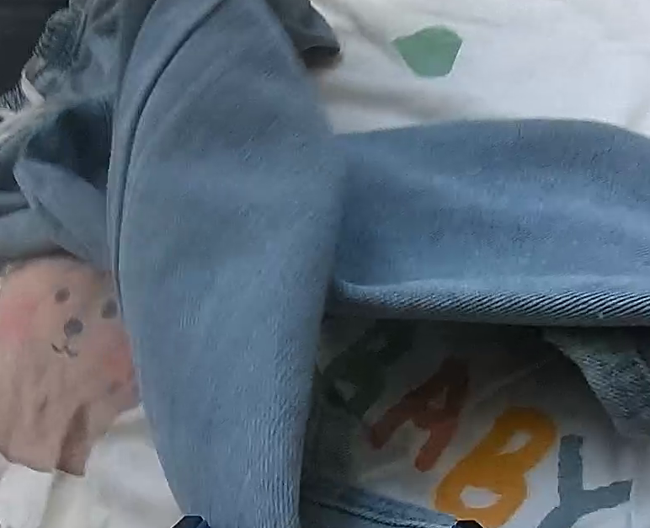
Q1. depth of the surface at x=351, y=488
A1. About 21.1 centimetres

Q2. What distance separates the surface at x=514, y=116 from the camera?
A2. About 29.7 centimetres

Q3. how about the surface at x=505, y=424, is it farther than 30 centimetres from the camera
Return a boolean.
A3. False

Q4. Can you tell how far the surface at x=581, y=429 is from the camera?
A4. About 19.4 centimetres

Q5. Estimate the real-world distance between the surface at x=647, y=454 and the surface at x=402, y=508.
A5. About 8.5 centimetres

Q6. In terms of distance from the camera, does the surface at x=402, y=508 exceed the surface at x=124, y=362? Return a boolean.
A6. False

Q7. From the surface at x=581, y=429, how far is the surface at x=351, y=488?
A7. About 8.3 centimetres

